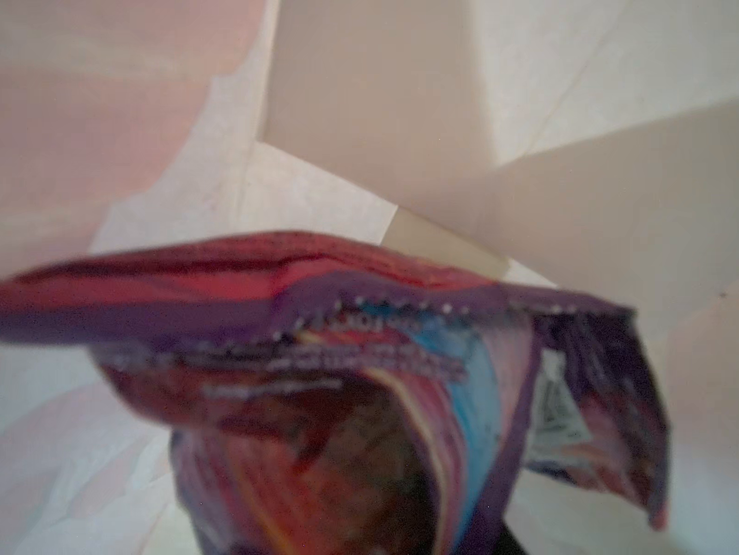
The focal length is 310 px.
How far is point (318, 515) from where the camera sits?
0.057 metres

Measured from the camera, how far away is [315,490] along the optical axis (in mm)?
58

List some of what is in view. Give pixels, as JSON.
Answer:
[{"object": "crumpled purple packet", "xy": [370, 360]}]

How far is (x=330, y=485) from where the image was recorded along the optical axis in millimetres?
58

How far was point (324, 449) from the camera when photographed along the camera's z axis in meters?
0.057

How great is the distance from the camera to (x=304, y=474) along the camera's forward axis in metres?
0.059

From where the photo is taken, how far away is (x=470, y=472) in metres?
0.061

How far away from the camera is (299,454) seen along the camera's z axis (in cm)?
5.8

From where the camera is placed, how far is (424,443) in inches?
2.38
